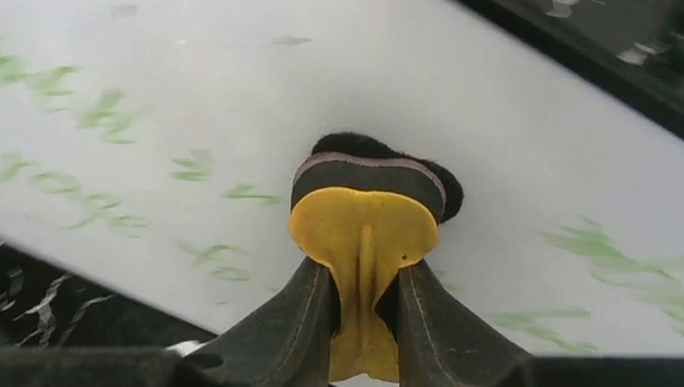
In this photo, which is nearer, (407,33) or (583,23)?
(407,33)

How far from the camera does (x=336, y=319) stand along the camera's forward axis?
0.415ft

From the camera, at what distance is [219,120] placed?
5.48 inches

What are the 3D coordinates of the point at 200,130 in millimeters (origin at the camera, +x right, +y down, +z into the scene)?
(-36, -16, 144)

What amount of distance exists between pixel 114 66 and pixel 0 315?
24.6 centimetres

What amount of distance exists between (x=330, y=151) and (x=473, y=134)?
3.4 centimetres

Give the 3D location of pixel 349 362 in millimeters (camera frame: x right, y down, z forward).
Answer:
(2, 41, 135)

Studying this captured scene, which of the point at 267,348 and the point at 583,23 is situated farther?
the point at 583,23

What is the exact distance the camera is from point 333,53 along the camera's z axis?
0.383 ft

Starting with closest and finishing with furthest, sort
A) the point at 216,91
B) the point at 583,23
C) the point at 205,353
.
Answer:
the point at 205,353 < the point at 216,91 < the point at 583,23

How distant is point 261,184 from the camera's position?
0.508 ft

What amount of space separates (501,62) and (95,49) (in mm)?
94

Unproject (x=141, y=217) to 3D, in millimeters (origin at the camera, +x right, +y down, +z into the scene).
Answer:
(-67, 8, 187)

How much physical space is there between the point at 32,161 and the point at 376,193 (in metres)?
0.125

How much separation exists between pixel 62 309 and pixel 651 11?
343mm

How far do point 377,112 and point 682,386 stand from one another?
0.098m

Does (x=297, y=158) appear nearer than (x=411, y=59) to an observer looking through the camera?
No

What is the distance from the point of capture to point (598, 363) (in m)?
0.033

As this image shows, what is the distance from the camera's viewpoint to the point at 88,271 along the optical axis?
9.23 inches

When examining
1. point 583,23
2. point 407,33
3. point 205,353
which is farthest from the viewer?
point 583,23

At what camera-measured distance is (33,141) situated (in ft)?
0.558

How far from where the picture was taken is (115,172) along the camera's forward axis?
17.0cm

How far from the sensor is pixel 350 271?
4.91 inches
